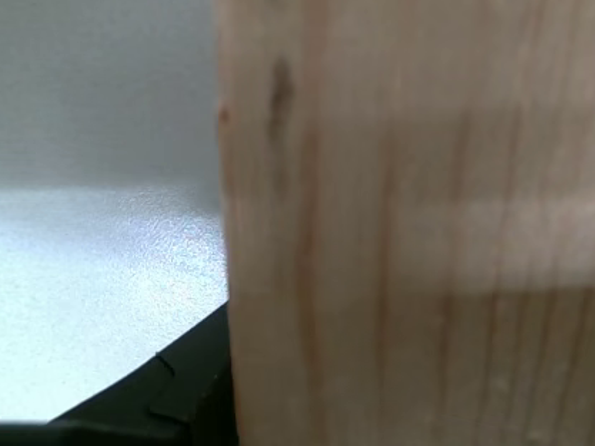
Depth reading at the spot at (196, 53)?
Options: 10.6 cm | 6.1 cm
10.6 cm
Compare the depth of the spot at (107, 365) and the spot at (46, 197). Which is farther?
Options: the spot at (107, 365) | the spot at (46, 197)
the spot at (107, 365)
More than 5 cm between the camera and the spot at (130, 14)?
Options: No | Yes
Yes
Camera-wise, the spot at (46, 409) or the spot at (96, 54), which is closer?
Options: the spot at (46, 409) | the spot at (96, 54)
the spot at (96, 54)
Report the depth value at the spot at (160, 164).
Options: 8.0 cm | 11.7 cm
11.7 cm
